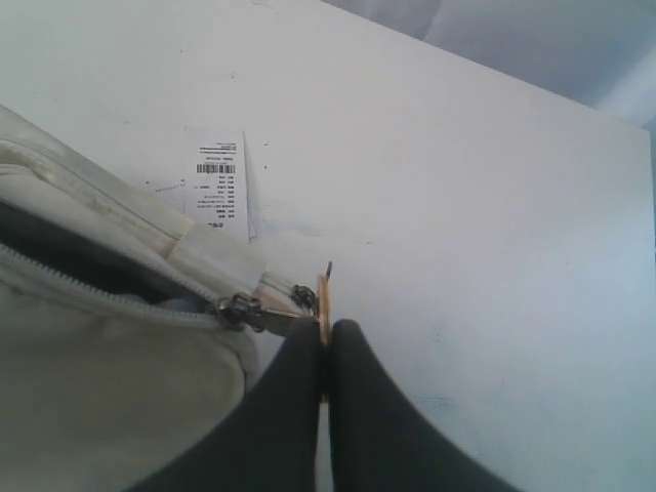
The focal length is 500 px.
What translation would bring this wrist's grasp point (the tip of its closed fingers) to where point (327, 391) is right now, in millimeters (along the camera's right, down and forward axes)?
(1, 2, -16)

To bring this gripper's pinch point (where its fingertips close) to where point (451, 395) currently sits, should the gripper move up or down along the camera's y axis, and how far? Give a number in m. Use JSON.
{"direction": "down", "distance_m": 0.096}

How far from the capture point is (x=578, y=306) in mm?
437

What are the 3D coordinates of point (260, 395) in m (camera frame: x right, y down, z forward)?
(-0.011, 0.028, 0.083)

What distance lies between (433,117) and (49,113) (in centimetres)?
33.6

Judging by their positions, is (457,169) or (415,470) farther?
(457,169)

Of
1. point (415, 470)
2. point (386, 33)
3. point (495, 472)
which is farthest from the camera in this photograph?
point (386, 33)

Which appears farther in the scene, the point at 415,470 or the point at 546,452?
the point at 546,452

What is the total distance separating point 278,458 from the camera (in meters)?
0.07

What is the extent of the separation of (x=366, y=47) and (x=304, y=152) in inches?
5.83

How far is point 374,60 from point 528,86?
17.1 cm

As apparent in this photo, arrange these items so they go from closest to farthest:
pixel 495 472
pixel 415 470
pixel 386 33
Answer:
pixel 415 470 → pixel 495 472 → pixel 386 33

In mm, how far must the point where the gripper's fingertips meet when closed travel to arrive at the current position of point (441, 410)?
287

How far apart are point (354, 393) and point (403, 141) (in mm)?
407

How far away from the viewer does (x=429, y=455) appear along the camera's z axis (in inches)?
2.67

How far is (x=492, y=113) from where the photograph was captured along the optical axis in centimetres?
51.3

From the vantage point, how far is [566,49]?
1.828 ft

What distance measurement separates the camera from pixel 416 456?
6.7 centimetres

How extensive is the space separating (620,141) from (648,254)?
129 mm

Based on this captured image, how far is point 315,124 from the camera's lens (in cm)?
45.8

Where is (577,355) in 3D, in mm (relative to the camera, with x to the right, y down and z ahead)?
(205, 108, 417)

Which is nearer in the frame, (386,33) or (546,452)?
(546,452)

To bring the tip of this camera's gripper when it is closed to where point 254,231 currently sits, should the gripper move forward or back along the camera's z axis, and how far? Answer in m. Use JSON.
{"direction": "forward", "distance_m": 0.280}

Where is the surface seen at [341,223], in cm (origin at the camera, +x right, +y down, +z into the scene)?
(1.3, 0.0, 42.1)

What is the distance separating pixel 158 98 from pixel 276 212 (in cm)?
14.3

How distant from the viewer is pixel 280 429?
0.239 feet

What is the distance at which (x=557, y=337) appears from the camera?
420 mm
